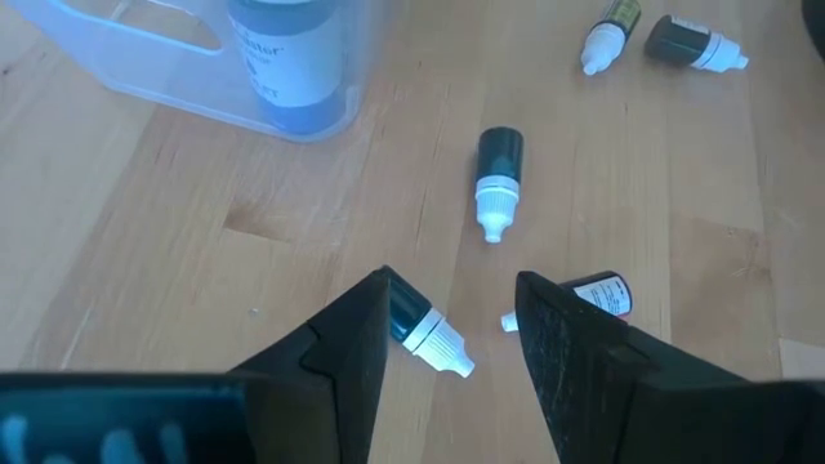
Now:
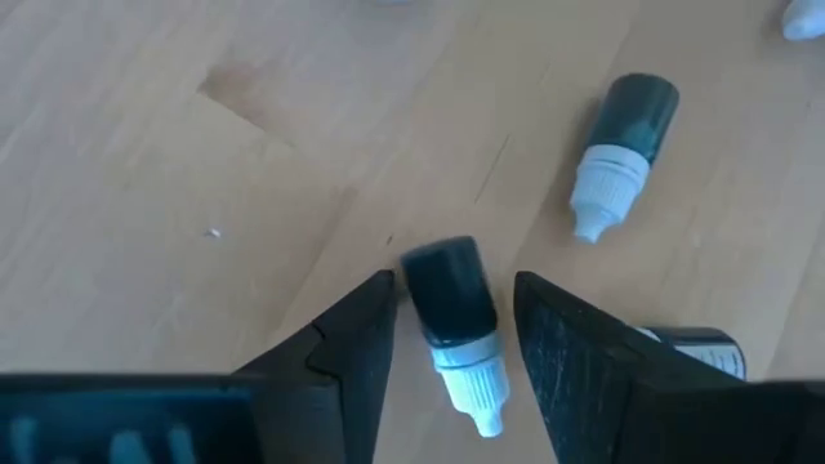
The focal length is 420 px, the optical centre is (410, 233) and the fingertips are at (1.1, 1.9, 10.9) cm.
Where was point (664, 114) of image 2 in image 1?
[515, 148]
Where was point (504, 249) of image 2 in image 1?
[445, 265]
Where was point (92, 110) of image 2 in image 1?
[164, 257]
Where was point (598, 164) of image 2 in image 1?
[485, 190]
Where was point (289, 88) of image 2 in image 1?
[278, 208]
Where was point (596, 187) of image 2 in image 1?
[489, 205]
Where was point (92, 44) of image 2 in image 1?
[157, 219]
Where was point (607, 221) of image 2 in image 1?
[503, 224]
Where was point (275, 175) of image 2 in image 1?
[283, 263]
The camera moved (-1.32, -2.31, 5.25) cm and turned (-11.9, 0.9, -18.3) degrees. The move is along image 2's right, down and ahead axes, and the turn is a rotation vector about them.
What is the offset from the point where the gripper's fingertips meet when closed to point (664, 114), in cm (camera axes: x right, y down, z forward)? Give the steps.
Same point in image 1: (515, 148)
Lens distortion: small
With the camera's turn undone = (515, 148) rotated by (11.9, -0.9, 18.3) degrees = (551, 94)
Shift in x = 551 − 664 = -113 px
Pixels from centre = 551 − 410 = 141 px
Depth = (focal length × move right − pixels from centre × move ahead) ÷ shift = (420 × (-1.32) − 141 × 5.25) ÷ (-113) = (-554.4 − 740.25) ÷ (-113) = -1294.65 ÷ (-113) = 11.5 cm
Right of the camera = (x − centre x) × depth ÷ focal length = (664 − 410) × 11.5 ÷ 420 = 7.0 cm
Down from the camera = (y − centre y) × depth ÷ focal length = (114 − 233) × 11.5 ÷ 420 = -3.3 cm
Offset = (right, down, depth) − fingertips = (7.0, -3.3, 11.5) − (1.1, 1.9, 10.9) = (5.9, -5.2, 0.6) cm
If I closed now, would that point be between the fingertips? no
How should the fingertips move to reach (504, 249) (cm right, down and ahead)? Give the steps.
Same point in image 1: (445, 265)
Lens distortion: small
With the camera's turn undone = (445, 265) rotated by (11.9, -0.9, 18.3) degrees = (441, 187)
Shift in x = 441 − 504 = -63 px
Pixels from centre = 441 − 410 = 31 px
Depth = (focal length × move right − pixels from centre × move ahead) ÷ shift = (420 × (-1.32) − 31 × 5.25) ÷ (-63) = (-554.4 − 162.75) ÷ (-63) = -717.15 ÷ (-63) = 11.4 cm
Right of the camera = (x − centre x) × depth ÷ focal length = (504 − 410) × 11.4 ÷ 420 = 2.6 cm
Down from the camera = (y − centre y) × depth ÷ focal length = (249 − 233) × 11.4 ÷ 420 = 0.4 cm
Offset = (right, down, depth) − fingertips = (2.6, 0.4, 11.4) − (1.1, 1.9, 10.9) = (1.5, -1.5, 0.5) cm
If I closed now, would that point be between the fingertips? maybe
